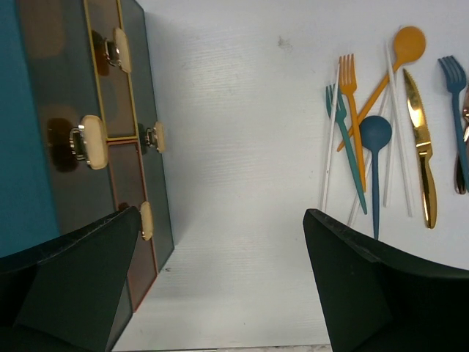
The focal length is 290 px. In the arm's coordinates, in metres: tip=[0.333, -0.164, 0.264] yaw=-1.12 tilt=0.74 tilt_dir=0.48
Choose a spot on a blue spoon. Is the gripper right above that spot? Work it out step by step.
Blue spoon: at (375, 128)
Where the gripper would land: (232, 166)
Offset right in the image ≈ 0.183 m
Offset up in the image ≈ 0.052 m
Image right, in the arm's axes = (cos(yaw), sin(yaw)) = (cos(-1.12), sin(-1.12)) = (0.436, -0.900)
Image up, in the arm's axes = (-sin(yaw), cos(yaw)) = (0.900, 0.436)
Move = offset right · image right + offset up · image up = 0.183 · (0.436, -0.900) + 0.052 · (0.900, 0.436) = (0.127, -0.142) m
Target = tip + move = (0.333, -0.164) + (0.127, -0.142) = (0.460, -0.306) m
Length of the move = √(0.127² + (-0.142)²) = 0.191 m
Lined up (within 0.02 m)? 0.191 ≥ 0.02, so no
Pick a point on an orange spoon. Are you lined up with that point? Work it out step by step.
Orange spoon: at (409, 40)
Where the gripper would land: (232, 166)
Offset right in the image ≈ 0.216 m
Offset up in the image ≈ 0.158 m
Image right, in the arm's axes = (cos(yaw), sin(yaw)) = (cos(-1.12), sin(-1.12)) = (0.436, -0.900)
Image up, in the arm's axes = (-sin(yaw), cos(yaw)) = (0.900, 0.436)
Move = offset right · image right + offset up · image up = 0.216 · (0.436, -0.900) + 0.158 · (0.900, 0.436) = (0.236, -0.126) m
Target = tip + move = (0.333, -0.164) + (0.236, -0.126) = (0.569, -0.290) m
Length of the move = √(0.236² + (-0.126)²) = 0.268 m
Lined up (within 0.02 m)? 0.268 ≥ 0.02, so no
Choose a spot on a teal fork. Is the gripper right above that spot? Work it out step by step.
Teal fork: at (341, 114)
Where the gripper would land: (232, 166)
Offset right in the image ≈ 0.141 m
Offset up in the image ≈ 0.071 m
Image right, in the arm's axes = (cos(yaw), sin(yaw)) = (cos(-1.12), sin(-1.12)) = (0.436, -0.900)
Image up, in the arm's axes = (-sin(yaw), cos(yaw)) = (0.900, 0.436)
Move = offset right · image right + offset up · image up = 0.141 · (0.436, -0.900) + 0.071 · (0.900, 0.436) = (0.125, -0.096) m
Target = tip + move = (0.333, -0.164) + (0.125, -0.096) = (0.458, -0.260) m
Length of the move = √(0.125² + (-0.096)²) = 0.158 m
Lined up (within 0.02 m)? 0.158 ≥ 0.02, so no
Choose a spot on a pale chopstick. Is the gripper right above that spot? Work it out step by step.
Pale chopstick: at (335, 87)
Where the gripper would land: (232, 166)
Offset right in the image ≈ 0.131 m
Offset up in the image ≈ 0.102 m
Image right, in the arm's axes = (cos(yaw), sin(yaw)) = (cos(-1.12), sin(-1.12)) = (0.436, -0.900)
Image up, in the arm's axes = (-sin(yaw), cos(yaw)) = (0.900, 0.436)
Move = offset right · image right + offset up · image up = 0.131 · (0.436, -0.900) + 0.102 · (0.900, 0.436) = (0.149, -0.073) m
Target = tip + move = (0.333, -0.164) + (0.149, -0.073) = (0.482, -0.237) m
Length of the move = √(0.149² + (-0.073)²) = 0.166 m
Lined up (within 0.02 m)? 0.166 ≥ 0.02, so no
